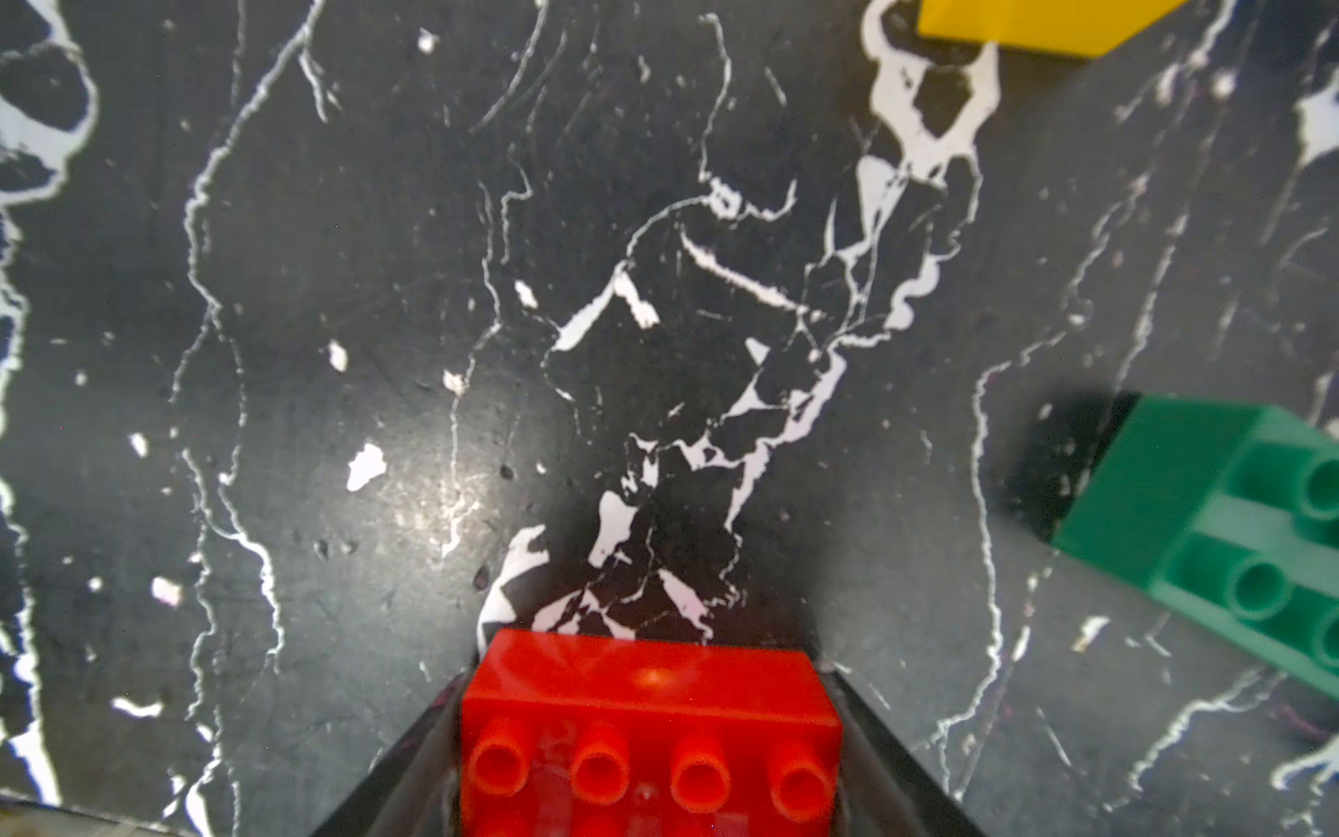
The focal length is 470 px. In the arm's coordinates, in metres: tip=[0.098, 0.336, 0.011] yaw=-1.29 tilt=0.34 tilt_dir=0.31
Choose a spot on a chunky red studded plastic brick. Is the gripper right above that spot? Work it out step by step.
Chunky red studded plastic brick: pixel (616, 739)
Spot straight below the gripper: (654, 690)
Offset right in the image ≈ -0.007 m
Offset up in the image ≈ 0.006 m (as if seen from straight overhead; perspective puts the point's pixel below the landing spot)
Image right, in the arm's axes = (cos(yaw), sin(yaw)) = (cos(-1.29), sin(-1.29)) = (0.277, -0.961)
Image up, in the arm's axes = (-sin(yaw), cos(yaw)) = (0.961, 0.277)
Move = offset right × image right + offset up × image up = -0.007 × (0.277, -0.961) + 0.006 × (0.961, 0.277) = (0.004, 0.008) m
Goal = tip + move = (0.098, 0.336) + (0.004, 0.008) = (0.102, 0.344) m
Length of the move = √(0.004² + 0.008²) = 0.009 m
Lined up (within 0.02 m)? 0.009 < 0.02, so yes
